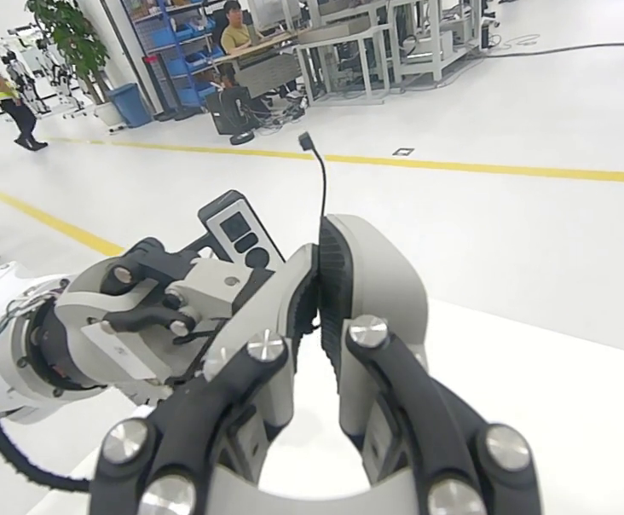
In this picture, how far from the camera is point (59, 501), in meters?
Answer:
0.424m
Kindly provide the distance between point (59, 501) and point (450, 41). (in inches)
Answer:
167.2in
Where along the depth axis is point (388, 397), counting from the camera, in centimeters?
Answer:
7.9cm
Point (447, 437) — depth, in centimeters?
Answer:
6.8cm
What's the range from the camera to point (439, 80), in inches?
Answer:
136.5in
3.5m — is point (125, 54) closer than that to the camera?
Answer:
nope
